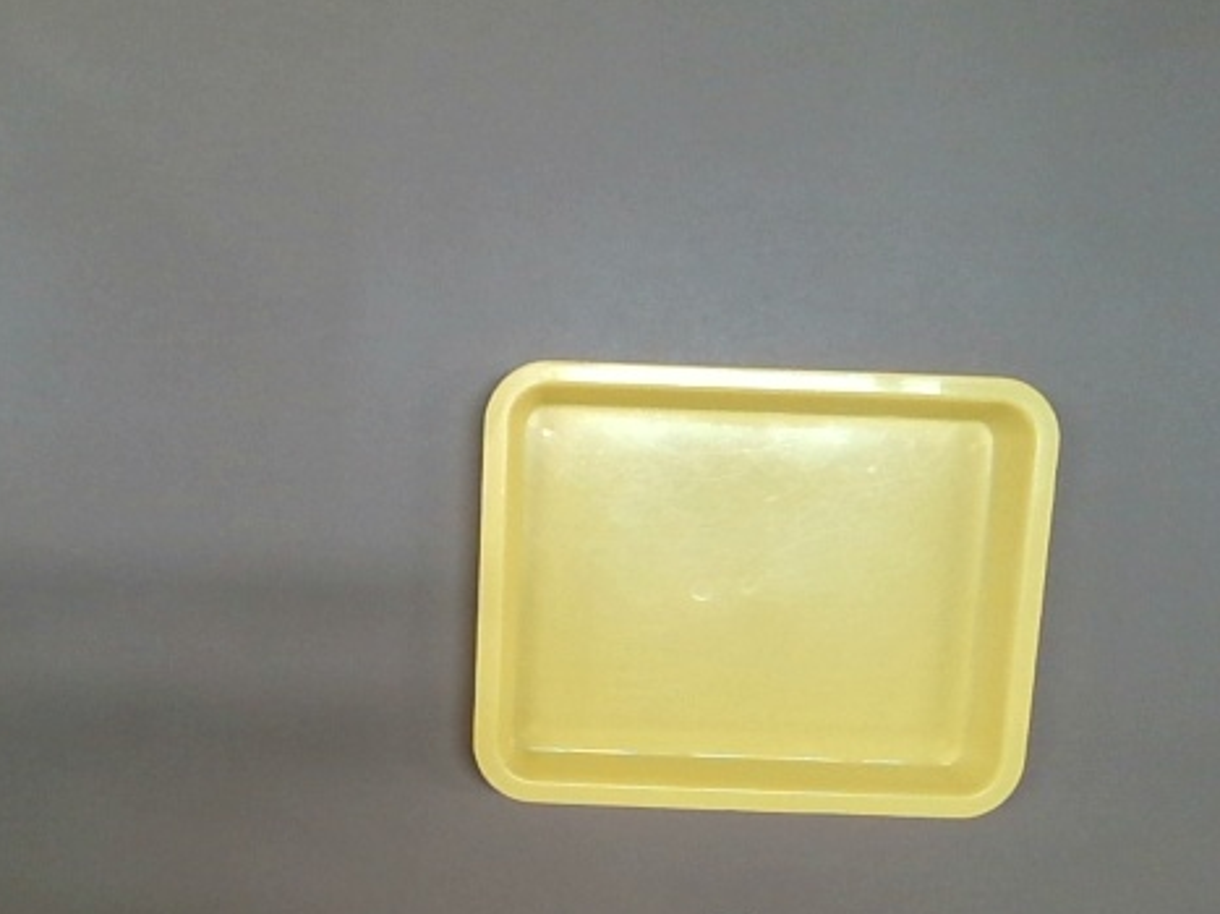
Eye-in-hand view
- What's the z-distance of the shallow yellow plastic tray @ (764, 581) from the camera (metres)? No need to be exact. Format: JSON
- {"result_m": 0.62}
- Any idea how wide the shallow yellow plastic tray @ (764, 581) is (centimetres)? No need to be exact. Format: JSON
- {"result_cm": 33}
